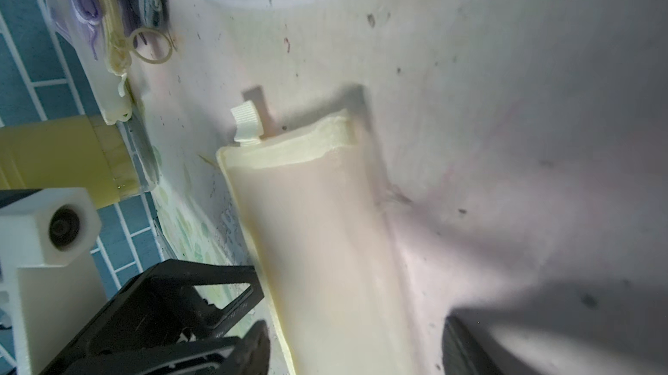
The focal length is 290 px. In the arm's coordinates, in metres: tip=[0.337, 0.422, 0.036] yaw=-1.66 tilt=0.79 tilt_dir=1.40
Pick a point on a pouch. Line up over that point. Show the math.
Pouch: pixel (324, 233)
Going straight down, the gripper lands at: (387, 293)
Offset right in the picture ≈ -0.032 m
Offset up in the picture ≈ 0.009 m
Picture right, in the arm's axes = (cos(yaw), sin(yaw)) = (cos(-1.66), sin(-1.66)) = (-0.089, -0.996)
Picture up, in the arm's axes = (-sin(yaw), cos(yaw)) = (0.996, -0.089)
Move = offset right × picture right + offset up × picture up = -0.032 × (-0.089, -0.996) + 0.009 × (0.996, -0.089) = (0.012, 0.031) m
New position = tip + move = (0.337, 0.422) + (0.012, 0.031) = (0.349, 0.453) m
Length of the move = √(0.012² + 0.031²) = 0.033 m
Lined up before moving (within 0.02 m)? 0.033 ≥ 0.02, so no
